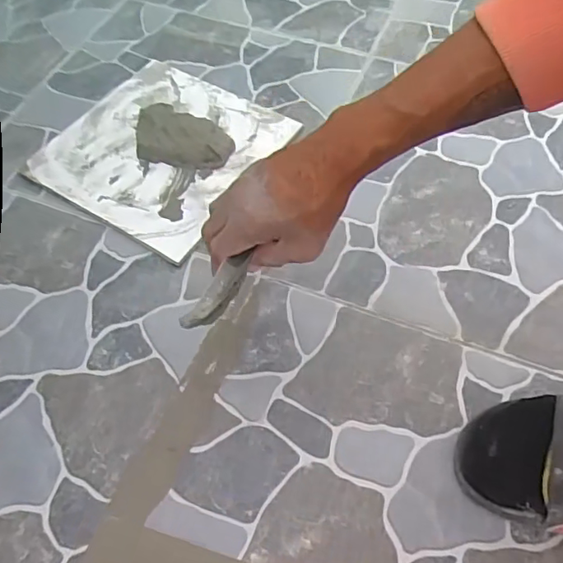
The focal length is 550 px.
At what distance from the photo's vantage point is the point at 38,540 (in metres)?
0.44

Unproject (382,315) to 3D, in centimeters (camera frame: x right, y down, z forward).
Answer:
(10.1, 3.4, 55.0)

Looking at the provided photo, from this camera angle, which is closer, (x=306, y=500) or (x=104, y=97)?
(x=306, y=500)

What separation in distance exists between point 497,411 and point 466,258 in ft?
0.60

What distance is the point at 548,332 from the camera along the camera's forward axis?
21.20 inches

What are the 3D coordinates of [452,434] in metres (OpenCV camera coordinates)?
(0.151, 0.135, 0.483)

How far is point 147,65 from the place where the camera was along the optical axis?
0.72 meters

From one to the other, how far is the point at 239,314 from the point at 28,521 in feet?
0.83

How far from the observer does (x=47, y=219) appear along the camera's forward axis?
607 mm

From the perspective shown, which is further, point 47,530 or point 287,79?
point 287,79

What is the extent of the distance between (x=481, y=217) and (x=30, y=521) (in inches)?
21.11

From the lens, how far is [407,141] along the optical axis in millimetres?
357

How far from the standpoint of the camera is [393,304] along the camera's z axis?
55.6cm

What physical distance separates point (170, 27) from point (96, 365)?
1.658ft

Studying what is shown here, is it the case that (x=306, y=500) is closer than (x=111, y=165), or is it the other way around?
(x=306, y=500)

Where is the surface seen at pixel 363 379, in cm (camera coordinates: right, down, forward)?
(7.7, 9.1, 51.2)

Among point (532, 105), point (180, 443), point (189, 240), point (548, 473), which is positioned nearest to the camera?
point (532, 105)

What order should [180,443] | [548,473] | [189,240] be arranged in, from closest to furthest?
[548,473], [180,443], [189,240]

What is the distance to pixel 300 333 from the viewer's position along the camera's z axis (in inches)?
21.19

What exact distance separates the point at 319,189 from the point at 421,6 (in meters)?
0.60

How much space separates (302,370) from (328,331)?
0.161ft

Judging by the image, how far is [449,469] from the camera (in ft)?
1.54

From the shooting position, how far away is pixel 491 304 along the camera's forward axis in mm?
557
